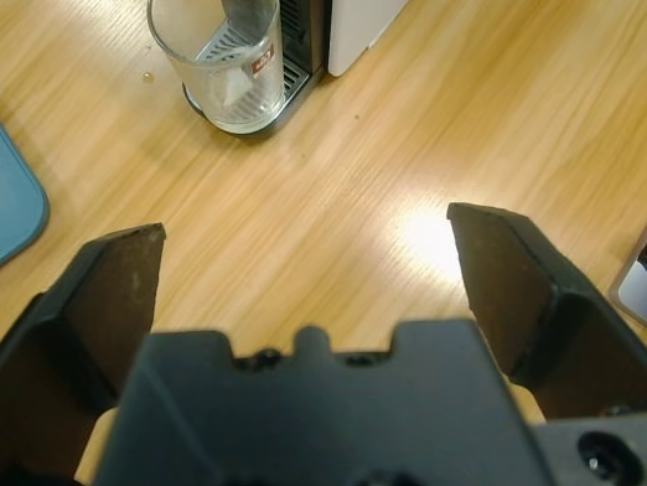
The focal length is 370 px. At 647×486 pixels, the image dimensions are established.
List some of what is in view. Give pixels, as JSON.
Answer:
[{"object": "glass", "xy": [218, 44]}]

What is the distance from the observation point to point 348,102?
1.027 ft

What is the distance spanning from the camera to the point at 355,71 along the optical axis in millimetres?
318

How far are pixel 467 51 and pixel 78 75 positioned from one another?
33.5 centimetres

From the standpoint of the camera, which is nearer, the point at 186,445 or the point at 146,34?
the point at 186,445

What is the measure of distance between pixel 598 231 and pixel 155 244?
32.9cm

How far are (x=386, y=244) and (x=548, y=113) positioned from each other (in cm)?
17.9

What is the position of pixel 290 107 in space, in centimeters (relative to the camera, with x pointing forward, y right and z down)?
(29.3, -2.6, -10.8)

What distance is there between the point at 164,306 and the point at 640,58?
1.495 feet

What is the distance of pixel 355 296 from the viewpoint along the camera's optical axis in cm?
28.4

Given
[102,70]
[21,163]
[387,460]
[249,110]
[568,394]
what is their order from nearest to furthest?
[387,460]
[568,394]
[249,110]
[21,163]
[102,70]

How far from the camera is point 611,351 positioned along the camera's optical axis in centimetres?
6.9

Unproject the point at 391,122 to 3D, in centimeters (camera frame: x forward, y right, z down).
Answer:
(31.1, 5.6, -10.1)

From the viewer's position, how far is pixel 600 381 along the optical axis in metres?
0.071

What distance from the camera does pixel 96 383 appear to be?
0.082 metres

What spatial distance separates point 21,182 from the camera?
28.7cm

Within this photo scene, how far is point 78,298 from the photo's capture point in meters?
0.077

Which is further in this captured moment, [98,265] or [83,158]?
[83,158]
